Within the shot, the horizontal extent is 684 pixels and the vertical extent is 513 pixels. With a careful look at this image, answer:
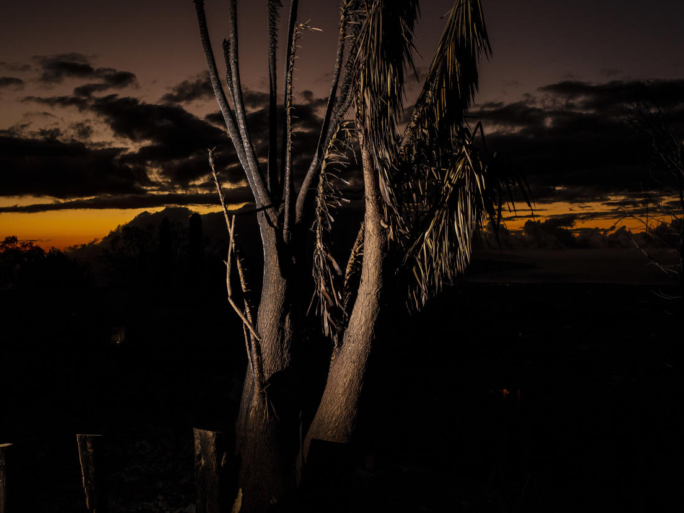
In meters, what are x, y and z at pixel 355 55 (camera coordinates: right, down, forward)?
(0.16, -2.46, 5.65)

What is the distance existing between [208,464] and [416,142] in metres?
3.82

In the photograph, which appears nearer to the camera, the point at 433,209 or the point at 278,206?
the point at 433,209

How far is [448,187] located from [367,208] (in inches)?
35.8

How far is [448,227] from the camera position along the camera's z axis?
15.5ft

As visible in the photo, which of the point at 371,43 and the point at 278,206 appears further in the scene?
the point at 278,206

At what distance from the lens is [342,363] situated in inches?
208

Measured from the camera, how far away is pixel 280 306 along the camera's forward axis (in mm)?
5883

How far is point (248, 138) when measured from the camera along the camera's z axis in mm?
6213

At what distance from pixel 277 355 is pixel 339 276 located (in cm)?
127

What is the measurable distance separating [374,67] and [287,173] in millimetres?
1969

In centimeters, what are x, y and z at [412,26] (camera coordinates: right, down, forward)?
(74, -241, 487)

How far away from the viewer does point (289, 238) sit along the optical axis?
236 inches

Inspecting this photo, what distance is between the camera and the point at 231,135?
6.31 meters

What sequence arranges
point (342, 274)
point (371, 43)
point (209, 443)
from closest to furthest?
point (209, 443) < point (371, 43) < point (342, 274)

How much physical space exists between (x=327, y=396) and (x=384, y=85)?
3430mm

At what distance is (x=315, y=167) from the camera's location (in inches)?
231

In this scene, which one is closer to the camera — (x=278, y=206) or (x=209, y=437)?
(x=209, y=437)

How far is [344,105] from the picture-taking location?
5830 mm

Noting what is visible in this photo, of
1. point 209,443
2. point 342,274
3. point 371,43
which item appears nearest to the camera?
point 209,443

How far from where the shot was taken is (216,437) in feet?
11.3

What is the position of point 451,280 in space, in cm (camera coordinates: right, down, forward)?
(115, 25, 486)

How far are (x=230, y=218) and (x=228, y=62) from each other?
2561mm
